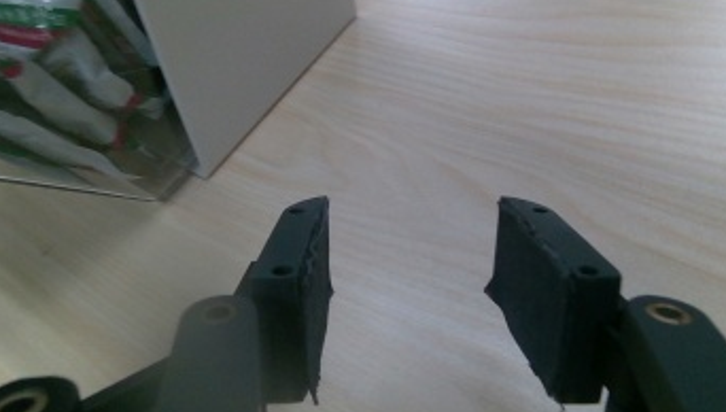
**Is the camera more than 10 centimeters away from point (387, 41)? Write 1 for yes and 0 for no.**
1

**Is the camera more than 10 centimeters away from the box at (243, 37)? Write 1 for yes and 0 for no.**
1

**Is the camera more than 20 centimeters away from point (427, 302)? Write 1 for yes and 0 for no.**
0

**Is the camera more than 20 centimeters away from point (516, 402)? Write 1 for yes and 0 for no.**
0

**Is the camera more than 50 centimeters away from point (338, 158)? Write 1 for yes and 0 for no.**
0

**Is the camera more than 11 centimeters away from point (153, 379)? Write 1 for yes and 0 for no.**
0

